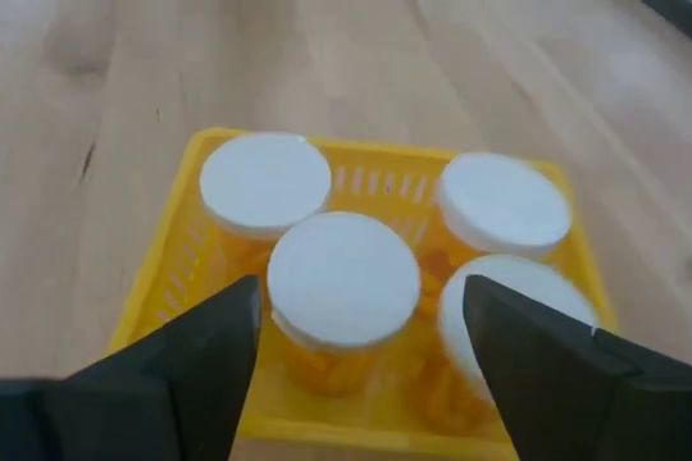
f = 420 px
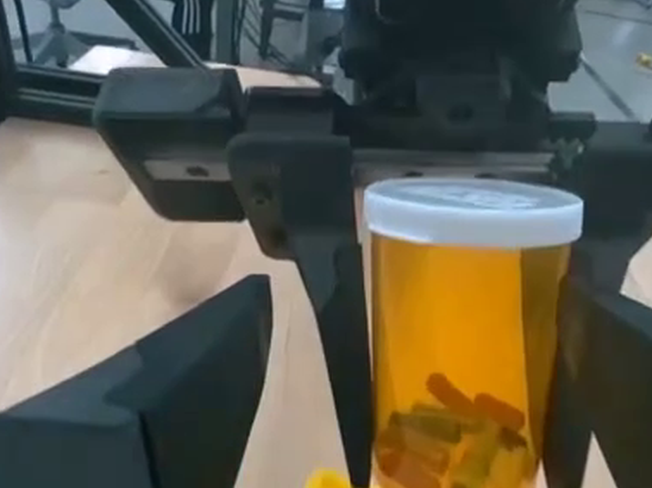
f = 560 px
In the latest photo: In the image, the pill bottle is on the right.
